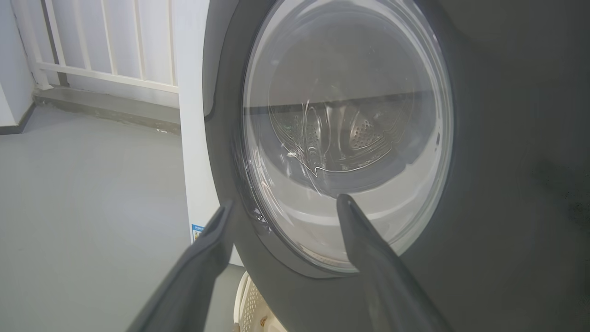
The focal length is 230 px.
true distance the spot at pixel (x=62, y=217) to the spot at pixel (x=238, y=270) (feet): 1.9
nearer to lens (the spot at pixel (x=62, y=217) / the spot at pixel (x=120, y=51)): spot at pixel (x=62, y=217)
measured distance the spot at pixel (x=96, y=108) to the spot at pixel (x=129, y=96) (feet): 0.7
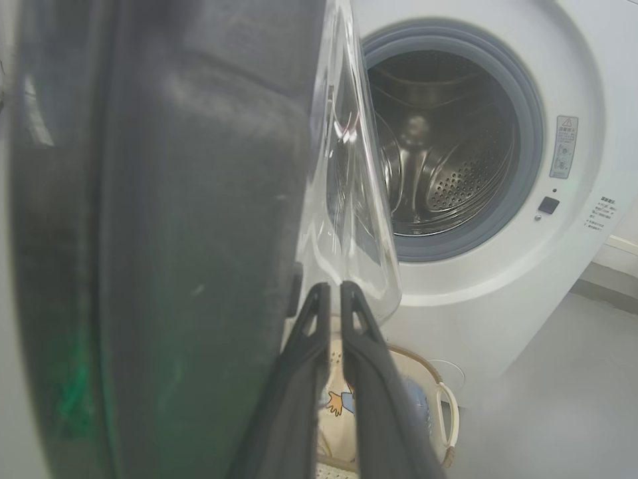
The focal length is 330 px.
true distance the spot at pixel (x=557, y=162) to the spot at pixel (x=531, y=412) (feet): 1.9
nearer to lens (the spot at pixel (x=557, y=162) / the spot at pixel (x=440, y=221)): spot at pixel (x=557, y=162)
measured distance the spot at pixel (x=558, y=289) to the spot at pixel (x=430, y=342) (feet): 0.8
